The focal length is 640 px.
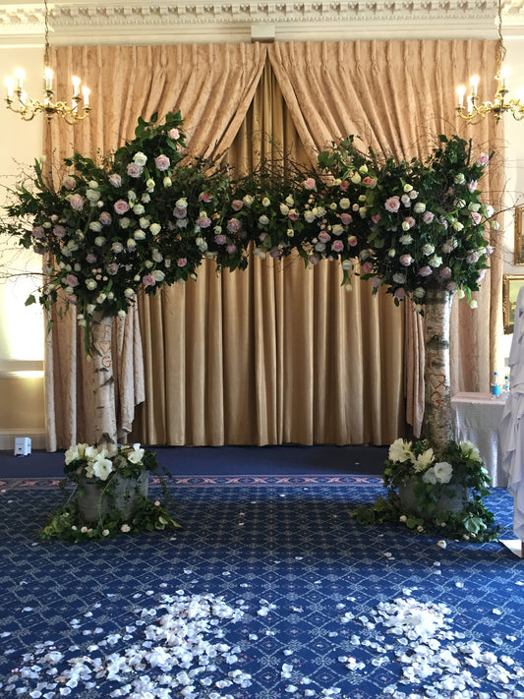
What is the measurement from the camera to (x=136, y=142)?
4.20 m

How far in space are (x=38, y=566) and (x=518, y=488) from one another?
9.93 ft

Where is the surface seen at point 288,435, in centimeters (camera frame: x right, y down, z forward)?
(31, 101, 750)

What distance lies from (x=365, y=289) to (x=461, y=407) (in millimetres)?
2229

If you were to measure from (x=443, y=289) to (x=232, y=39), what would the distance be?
4594mm

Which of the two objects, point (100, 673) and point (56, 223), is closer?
point (100, 673)

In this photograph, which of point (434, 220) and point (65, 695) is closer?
point (65, 695)

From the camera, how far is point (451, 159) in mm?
4199

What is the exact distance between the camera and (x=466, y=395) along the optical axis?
6141 mm

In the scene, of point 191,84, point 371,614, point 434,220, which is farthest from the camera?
point 191,84

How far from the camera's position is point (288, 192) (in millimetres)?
4594

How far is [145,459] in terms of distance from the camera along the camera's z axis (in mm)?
4750

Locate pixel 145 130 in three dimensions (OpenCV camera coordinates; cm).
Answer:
(-78, -145, 421)

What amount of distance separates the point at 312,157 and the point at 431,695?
19.2ft

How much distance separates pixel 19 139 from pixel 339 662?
6809 millimetres

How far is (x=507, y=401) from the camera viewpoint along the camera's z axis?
4.30m

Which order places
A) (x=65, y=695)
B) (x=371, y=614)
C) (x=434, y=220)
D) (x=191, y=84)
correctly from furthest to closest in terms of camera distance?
(x=191, y=84) > (x=434, y=220) > (x=371, y=614) > (x=65, y=695)

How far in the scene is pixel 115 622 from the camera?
3234 millimetres

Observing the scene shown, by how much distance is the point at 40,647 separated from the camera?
3.00 m

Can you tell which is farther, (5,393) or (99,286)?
(5,393)

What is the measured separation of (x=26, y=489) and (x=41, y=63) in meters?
4.97

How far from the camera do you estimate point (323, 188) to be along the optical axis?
4578 millimetres

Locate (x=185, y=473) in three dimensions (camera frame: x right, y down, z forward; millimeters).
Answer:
(-756, 1222, 6270)
